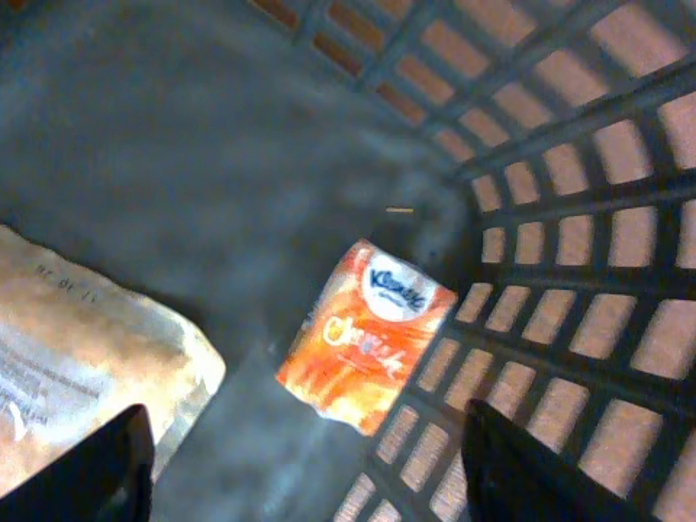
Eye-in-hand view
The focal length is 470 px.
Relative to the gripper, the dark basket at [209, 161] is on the left.
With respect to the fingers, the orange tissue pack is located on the right.
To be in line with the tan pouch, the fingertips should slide 11.8 cm to the left.
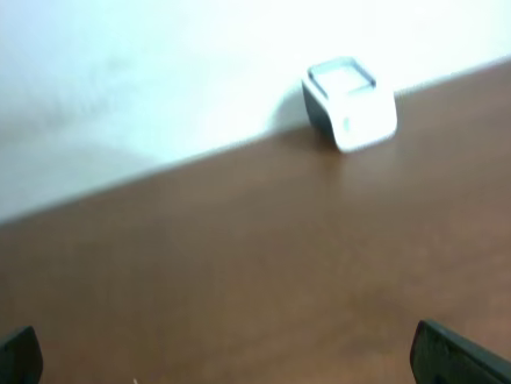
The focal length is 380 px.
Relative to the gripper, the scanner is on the right.
